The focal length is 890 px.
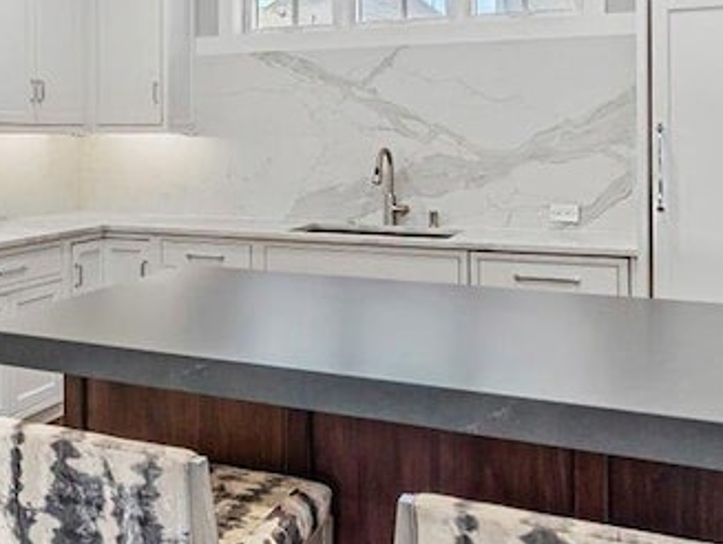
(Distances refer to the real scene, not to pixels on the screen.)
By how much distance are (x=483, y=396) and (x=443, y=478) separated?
1.37 ft

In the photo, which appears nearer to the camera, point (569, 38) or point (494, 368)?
point (494, 368)

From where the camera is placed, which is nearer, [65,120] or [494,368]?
[494,368]

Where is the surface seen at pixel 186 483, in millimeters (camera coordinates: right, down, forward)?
(-271, 323, 1388)

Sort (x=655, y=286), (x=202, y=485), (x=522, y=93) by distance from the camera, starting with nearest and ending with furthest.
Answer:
(x=202, y=485) → (x=655, y=286) → (x=522, y=93)

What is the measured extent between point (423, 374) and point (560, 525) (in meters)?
0.39

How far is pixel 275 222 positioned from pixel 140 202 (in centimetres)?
89

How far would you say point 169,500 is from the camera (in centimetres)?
140

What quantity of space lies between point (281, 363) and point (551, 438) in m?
0.45

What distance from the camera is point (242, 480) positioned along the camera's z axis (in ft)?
5.89

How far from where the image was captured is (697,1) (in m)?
3.36

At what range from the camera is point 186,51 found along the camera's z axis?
15.3 ft

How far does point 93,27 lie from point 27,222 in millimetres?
1100

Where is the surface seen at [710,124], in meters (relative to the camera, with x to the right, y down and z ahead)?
(1.27, -0.55, 3.39)

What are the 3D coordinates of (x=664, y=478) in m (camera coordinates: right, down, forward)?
(0.52, 0.35, 1.66)

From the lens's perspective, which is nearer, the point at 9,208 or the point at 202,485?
the point at 202,485

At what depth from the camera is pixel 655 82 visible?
135 inches

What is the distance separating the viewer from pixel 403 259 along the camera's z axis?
3.89m

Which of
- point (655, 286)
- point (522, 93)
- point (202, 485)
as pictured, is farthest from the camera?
point (522, 93)

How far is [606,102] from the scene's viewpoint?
4.09 meters

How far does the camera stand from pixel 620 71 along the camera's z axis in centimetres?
406

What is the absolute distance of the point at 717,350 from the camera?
1.78m

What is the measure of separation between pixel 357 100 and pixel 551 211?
109 centimetres
